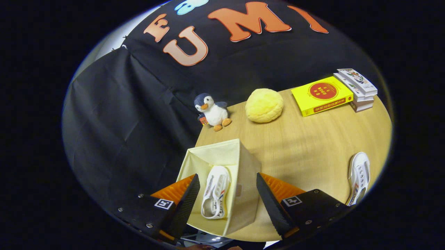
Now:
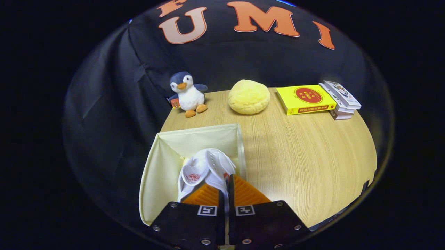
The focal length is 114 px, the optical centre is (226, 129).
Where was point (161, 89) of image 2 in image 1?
[192, 108]
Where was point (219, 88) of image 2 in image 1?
[241, 99]
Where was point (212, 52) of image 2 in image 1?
[223, 68]
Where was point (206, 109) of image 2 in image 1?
[230, 122]
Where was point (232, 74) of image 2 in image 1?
[248, 84]
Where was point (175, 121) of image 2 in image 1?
[206, 135]
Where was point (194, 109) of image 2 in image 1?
[220, 124]
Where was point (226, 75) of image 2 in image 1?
[243, 86]
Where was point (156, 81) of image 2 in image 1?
[186, 101]
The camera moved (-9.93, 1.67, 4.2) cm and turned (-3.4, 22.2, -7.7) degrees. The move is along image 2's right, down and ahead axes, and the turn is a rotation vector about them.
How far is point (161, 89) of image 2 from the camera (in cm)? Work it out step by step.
In image 1: (192, 108)
Lens distortion: too large to triangulate
Depth ≈ 72.8 cm
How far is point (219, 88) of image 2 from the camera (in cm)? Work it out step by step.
In image 1: (241, 99)
Lens distortion: too large to triangulate
Depth ≈ 68.3 cm
